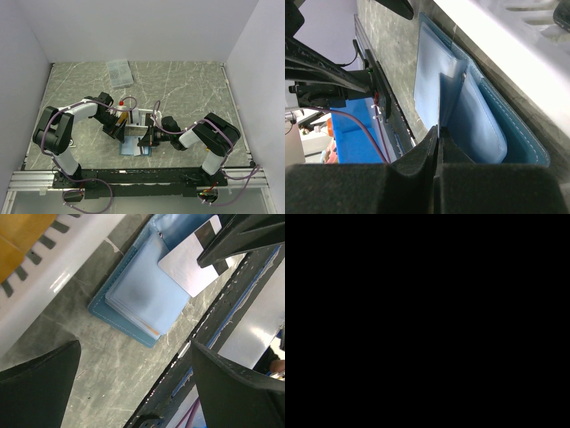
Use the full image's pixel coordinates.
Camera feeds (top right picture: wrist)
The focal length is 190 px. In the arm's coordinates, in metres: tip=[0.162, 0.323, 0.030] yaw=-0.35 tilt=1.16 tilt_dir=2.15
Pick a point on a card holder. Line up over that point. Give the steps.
Card holder: pixel (487, 129)
Where the gripper would land: (462, 125)
Error right in the image ≈ 0.045 m
Error up in the image ≈ 0.016 m, after correcting for the viewing angle (in raw pixels, the point is below the landing spot)
Image right, in the arm's axes = (cos(yaw), sin(yaw)) = (cos(-0.35), sin(-0.35)) = (0.939, -0.343)
Image up, in the arm's axes = (-sin(yaw), cos(yaw)) = (0.343, 0.939)
Move = error right × image right + error up × image up = 0.045 × (0.939, -0.343) + 0.016 × (0.343, 0.939) = (0.048, 0.000) m
New position = tip + move = (0.162, 0.323) + (0.048, 0.000) = (0.210, 0.323) m
Length of the move = √(0.048² + 0.000²) = 0.048 m
Already lined up (within 0.02 m)? 0.048 ≥ 0.02, so no
